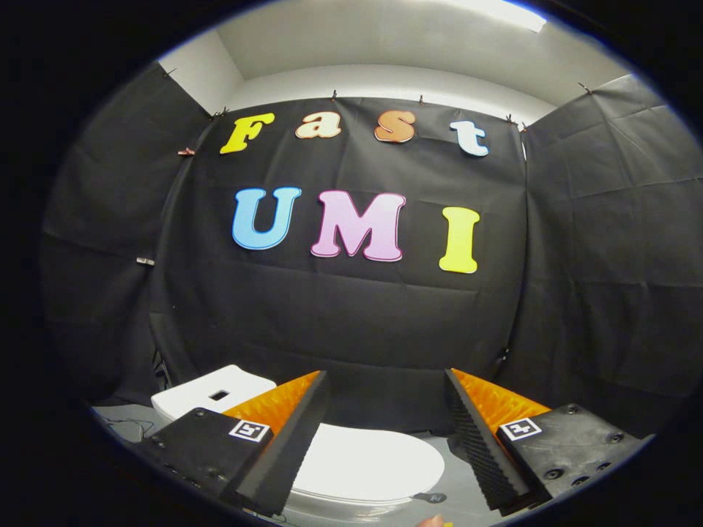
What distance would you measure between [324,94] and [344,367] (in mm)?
1716

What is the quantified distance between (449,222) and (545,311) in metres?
0.630

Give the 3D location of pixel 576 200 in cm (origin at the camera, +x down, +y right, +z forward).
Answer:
(-32.2, 92.4, 60.5)

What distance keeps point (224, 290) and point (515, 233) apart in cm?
140.2

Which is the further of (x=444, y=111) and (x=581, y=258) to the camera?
(x=444, y=111)

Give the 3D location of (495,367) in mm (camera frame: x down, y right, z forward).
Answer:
(567, 652, 850)

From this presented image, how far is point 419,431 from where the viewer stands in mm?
844

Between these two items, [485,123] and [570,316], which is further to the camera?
[485,123]

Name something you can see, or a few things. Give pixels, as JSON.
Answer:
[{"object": "toilet lid", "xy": [370, 462]}, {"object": "square black-and-white marker", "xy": [250, 430]}, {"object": "grey floor", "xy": [460, 479]}, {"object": "toilet tank", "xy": [214, 394]}]

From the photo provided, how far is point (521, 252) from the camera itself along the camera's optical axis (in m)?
0.890

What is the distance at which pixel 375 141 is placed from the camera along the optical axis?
985mm

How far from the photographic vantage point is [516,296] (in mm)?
877

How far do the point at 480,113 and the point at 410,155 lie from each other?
0.681m

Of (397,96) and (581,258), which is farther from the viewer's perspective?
(397,96)

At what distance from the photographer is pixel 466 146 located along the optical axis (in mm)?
954

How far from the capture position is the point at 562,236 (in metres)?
0.693

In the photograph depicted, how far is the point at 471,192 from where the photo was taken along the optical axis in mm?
930

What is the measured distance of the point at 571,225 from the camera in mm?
642
